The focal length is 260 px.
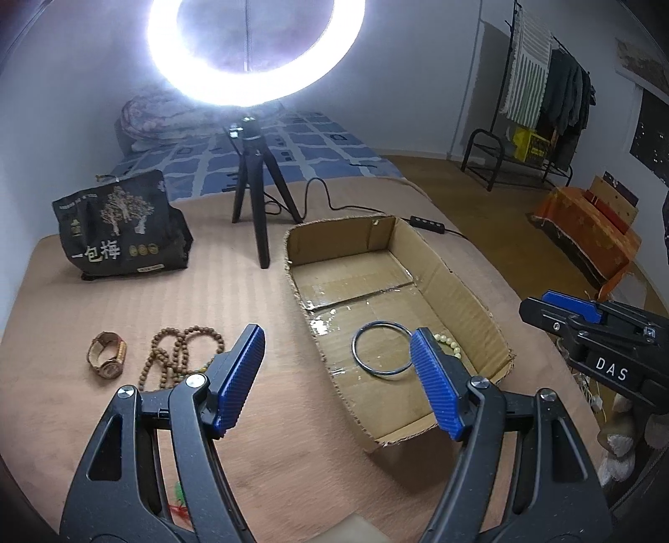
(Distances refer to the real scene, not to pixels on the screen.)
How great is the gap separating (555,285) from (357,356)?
3.789 ft

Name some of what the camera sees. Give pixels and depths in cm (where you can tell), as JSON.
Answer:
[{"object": "dark metal bangle", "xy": [383, 349]}, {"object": "black snack bag", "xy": [121, 226], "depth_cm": 26.6}, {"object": "pale bead bracelet", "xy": [451, 343]}, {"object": "open cardboard box", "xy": [456, 288], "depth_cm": 27.4}, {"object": "black tripod", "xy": [255, 201], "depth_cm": 32.4}, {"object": "gold watch", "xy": [107, 355]}]

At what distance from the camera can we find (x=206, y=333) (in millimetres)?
261

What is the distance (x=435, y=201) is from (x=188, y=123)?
48.84 inches

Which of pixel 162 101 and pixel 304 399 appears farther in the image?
pixel 162 101

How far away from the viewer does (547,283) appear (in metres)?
0.861

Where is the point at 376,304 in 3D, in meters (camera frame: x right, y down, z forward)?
(0.050, 0.050, 0.309)

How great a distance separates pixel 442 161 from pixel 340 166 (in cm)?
153.8

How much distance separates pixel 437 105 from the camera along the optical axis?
60.40 inches

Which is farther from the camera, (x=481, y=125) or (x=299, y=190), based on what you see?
(x=481, y=125)

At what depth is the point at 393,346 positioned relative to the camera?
266 millimetres

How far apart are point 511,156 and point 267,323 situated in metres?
2.072

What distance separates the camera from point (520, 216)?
129.6cm

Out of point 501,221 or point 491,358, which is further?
point 501,221

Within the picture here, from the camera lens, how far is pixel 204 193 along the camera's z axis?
0.516 metres

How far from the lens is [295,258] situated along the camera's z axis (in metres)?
0.336

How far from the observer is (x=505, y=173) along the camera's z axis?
71.97 inches

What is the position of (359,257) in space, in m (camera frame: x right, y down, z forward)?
(0.034, -0.008, 0.369)
